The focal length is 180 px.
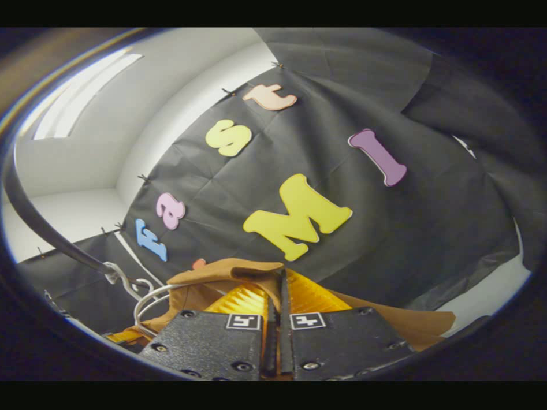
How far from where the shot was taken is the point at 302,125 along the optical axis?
1.961 feet

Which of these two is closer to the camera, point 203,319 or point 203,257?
point 203,319

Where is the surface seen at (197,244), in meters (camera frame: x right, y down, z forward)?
(-0.389, 0.223, 0.814)

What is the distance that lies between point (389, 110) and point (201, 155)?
861mm

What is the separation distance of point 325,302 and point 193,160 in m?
0.820

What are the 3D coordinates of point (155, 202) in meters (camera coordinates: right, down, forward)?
(-0.670, -0.029, 0.816)

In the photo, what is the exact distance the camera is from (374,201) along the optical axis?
0.593 meters

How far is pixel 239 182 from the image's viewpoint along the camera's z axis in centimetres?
71.0

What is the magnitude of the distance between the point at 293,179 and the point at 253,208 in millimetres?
211

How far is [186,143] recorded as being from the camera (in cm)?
71.8

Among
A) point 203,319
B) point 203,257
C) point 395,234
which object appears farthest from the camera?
point 203,257

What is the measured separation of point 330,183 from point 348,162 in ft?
0.383

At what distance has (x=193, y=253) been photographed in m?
0.830

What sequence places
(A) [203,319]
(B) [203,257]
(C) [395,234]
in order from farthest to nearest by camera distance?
(B) [203,257] → (C) [395,234] → (A) [203,319]

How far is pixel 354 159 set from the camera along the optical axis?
57.9 centimetres

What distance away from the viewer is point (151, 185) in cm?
79.8

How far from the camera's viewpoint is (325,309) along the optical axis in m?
0.077

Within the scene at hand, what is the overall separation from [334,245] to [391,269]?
35.6cm

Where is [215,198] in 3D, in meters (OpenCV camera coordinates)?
(-0.261, -0.037, 0.755)

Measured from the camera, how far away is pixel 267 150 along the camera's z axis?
65.4 centimetres

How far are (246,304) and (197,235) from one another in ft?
2.647

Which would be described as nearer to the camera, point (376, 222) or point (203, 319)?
point (203, 319)
